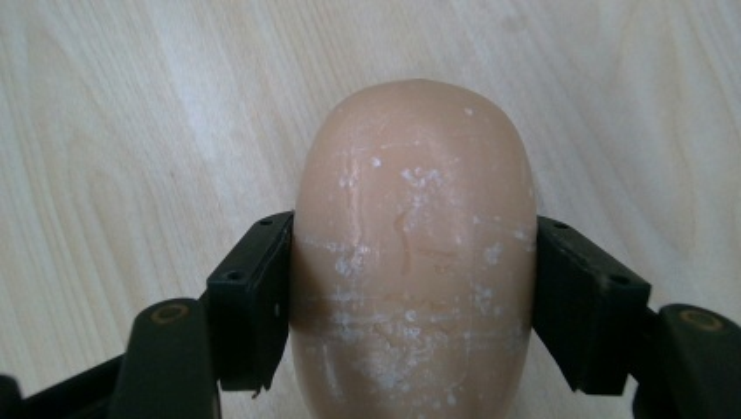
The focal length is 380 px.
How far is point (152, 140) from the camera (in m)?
0.123
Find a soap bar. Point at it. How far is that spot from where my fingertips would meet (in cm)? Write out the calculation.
Where the fingertips would meet: pixel (399, 231), depth: about 11.2 cm
Soap bar: pixel (413, 252), depth: about 7.1 cm
Forward = object depth - fingertip depth = 7.1 - 11.2 = -4.1 cm
Right of the fingertips: about -0.1 cm
Down from the fingertips: about 0.2 cm
Distance = sqrt(forward^2 + right^2 + down^2) = sqrt((-4.1)^2 + (-0.1)^2 + 0.2^2) = 4.1 cm
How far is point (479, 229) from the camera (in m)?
0.073
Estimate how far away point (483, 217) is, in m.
0.073
